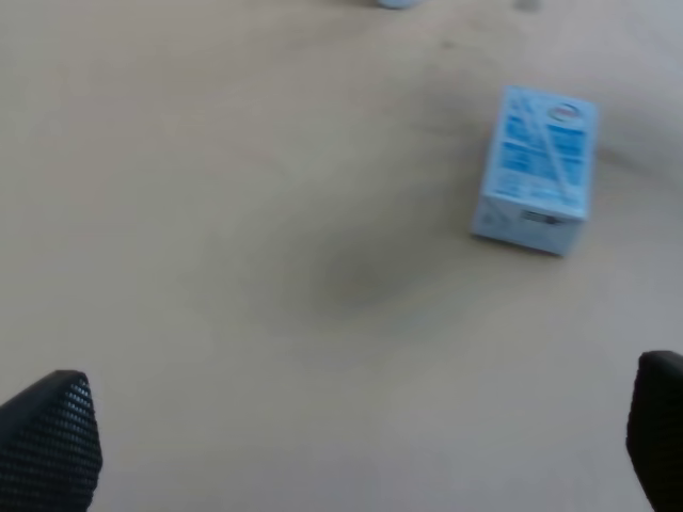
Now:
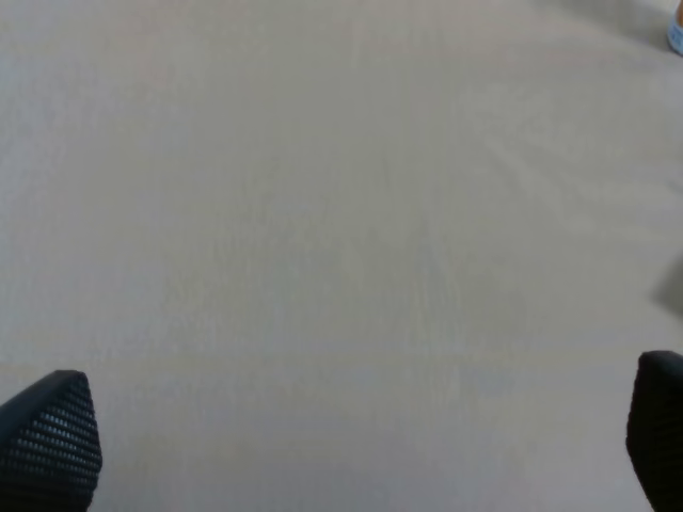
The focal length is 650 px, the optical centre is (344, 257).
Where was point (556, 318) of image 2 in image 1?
[362, 284]
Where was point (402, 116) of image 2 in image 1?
[160, 142]
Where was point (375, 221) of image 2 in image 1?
[164, 253]
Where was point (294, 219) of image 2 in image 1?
[78, 279]
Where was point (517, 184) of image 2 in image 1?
[289, 173]
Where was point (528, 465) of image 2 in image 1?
[378, 426]
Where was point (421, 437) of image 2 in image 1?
[274, 443]
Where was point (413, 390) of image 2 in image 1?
[253, 402]
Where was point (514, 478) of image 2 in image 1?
[370, 443]
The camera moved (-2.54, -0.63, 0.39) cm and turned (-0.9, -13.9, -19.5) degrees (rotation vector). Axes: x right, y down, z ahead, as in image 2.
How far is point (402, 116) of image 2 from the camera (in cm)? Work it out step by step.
In image 1: (160, 142)
Lens distortion: small
Without the rotation = (160, 142) rotated by (0.9, 13.9, 19.5) degrees = (368, 108)
Disparity in x = 368 − 402 = -34 px
Pixels from centre = 368 − 344 = 24 px
Depth = (focal length × move right − pixels from centre × move ahead) ÷ disparity = (650 × (-2.54) − 24 × 0.39) ÷ (-34) = (-1651 − 9.36) ÷ (-34) = -1660.36 ÷ (-34) = 48.8 cm
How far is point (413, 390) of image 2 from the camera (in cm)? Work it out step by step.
In image 1: (253, 402)
Lens distortion: small
Without the rotation = (253, 402) rotated by (0.9, 13.9, 19.5) degrees = (368, 378)
Disparity in x = 368 − 413 = -45 px
Pixels from centre = 368 − 344 = 24 px
Depth = (focal length × move right − pixels from centre × move ahead) ÷ disparity = (650 × (-2.54) − 24 × 0.39) ÷ (-45) = (-1651 − 9.36) ÷ (-45) = -1660.36 ÷ (-45) = 36.9 cm
